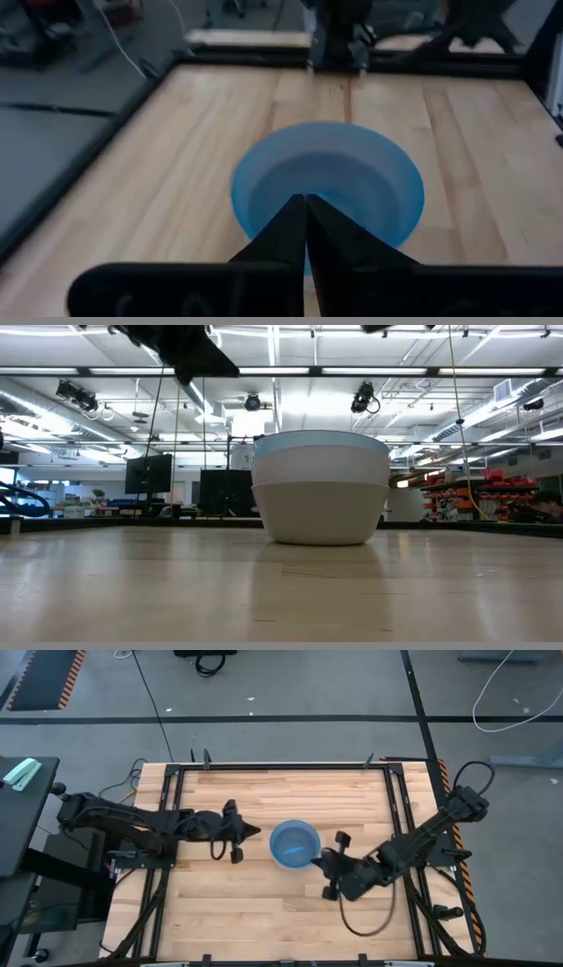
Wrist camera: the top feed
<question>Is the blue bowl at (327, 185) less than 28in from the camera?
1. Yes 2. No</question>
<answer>1. Yes</answer>
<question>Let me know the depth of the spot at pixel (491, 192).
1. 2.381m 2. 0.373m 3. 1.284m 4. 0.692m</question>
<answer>2. 0.373m</answer>
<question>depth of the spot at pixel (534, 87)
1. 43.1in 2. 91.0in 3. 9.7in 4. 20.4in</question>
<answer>4. 20.4in</answer>
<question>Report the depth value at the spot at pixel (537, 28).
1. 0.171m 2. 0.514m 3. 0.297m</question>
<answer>2. 0.514m</answer>
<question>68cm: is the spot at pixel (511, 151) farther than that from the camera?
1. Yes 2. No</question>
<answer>2. No</answer>
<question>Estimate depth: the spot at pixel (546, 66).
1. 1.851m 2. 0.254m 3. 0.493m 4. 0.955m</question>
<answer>3. 0.493m</answer>
